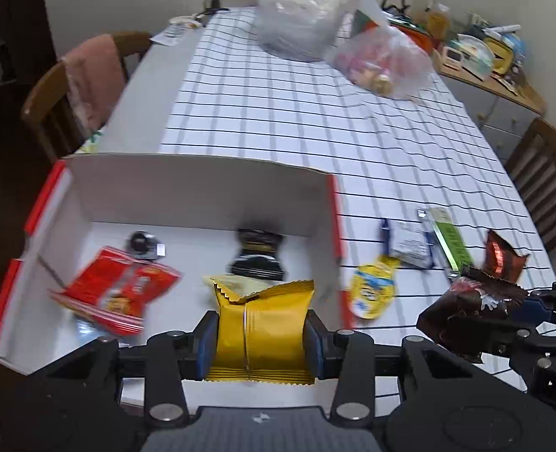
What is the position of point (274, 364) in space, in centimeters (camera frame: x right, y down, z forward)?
(-0.1, 6.1, 13.1)

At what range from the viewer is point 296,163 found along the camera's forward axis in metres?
0.460

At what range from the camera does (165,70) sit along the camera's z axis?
585mm

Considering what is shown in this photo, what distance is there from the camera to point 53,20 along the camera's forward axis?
2.448 ft

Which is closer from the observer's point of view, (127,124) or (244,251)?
(244,251)

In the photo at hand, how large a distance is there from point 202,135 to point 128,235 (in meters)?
0.202

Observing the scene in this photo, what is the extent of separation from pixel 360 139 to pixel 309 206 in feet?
0.817

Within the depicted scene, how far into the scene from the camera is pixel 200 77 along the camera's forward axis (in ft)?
1.877

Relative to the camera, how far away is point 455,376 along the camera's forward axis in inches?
2.78

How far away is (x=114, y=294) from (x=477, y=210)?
0.541m

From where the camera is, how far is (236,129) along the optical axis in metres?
0.488

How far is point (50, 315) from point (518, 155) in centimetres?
148.3

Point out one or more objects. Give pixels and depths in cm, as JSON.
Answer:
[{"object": "whitish bag", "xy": [298, 18], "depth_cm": 59.8}, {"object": "wooden chair", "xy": [50, 103], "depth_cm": 54.0}, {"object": "cluttered sideboard", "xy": [493, 82], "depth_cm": 86.9}, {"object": "pinkish bag", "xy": [386, 58], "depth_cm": 58.0}, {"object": "checked tablecloth", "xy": [298, 128], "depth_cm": 51.2}, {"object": "pink cloth", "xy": [93, 73], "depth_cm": 62.8}]

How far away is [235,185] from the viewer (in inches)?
12.41

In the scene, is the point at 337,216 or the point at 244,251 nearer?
the point at 337,216

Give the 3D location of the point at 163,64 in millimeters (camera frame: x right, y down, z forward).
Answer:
(-243, -356, 601)

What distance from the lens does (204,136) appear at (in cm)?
46.7

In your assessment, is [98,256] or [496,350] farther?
[98,256]
